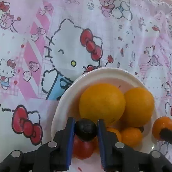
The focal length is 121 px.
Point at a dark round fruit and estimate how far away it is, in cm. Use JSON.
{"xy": [86, 127], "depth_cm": 10.7}
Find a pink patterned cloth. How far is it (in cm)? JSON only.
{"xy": [6, 54], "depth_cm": 12.0}
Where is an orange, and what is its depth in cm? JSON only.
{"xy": [162, 126], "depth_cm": 15.7}
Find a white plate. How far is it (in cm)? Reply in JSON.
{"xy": [65, 101], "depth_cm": 14.6}
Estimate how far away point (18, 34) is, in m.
0.132
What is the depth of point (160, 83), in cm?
24.6
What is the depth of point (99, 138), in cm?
9.5
